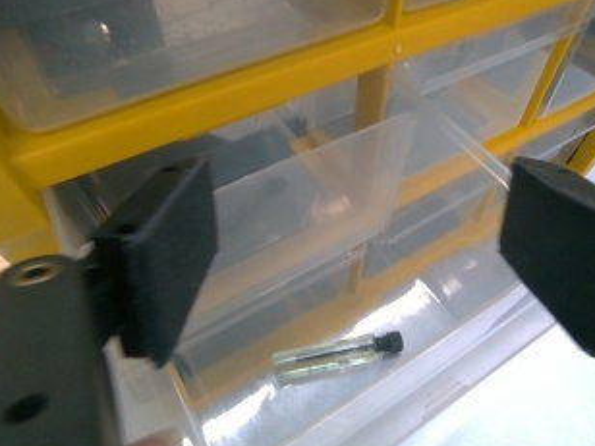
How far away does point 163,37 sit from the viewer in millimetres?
109

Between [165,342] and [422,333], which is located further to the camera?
[422,333]

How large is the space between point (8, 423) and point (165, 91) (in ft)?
0.292

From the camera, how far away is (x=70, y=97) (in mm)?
107

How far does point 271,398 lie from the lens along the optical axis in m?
0.275

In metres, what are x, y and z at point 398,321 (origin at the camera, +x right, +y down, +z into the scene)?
(0.075, 0.072, 0.303)

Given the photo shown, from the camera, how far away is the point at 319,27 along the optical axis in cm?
12.9

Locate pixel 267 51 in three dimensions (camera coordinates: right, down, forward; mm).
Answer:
(-9, -51, 125)

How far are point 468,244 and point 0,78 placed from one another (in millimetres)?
317

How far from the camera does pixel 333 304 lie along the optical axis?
12.22 inches

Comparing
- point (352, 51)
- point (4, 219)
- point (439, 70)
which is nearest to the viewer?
point (4, 219)

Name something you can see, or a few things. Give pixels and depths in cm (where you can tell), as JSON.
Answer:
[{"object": "vial", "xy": [339, 354], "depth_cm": 28.4}, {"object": "pulled-out bottom drawer", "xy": [387, 394]}]

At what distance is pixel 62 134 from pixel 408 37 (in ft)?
0.365

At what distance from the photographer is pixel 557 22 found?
0.179 metres

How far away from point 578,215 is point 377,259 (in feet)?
0.748

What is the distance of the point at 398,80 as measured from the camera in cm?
15.4

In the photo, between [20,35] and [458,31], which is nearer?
[20,35]

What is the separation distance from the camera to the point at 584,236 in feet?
0.258
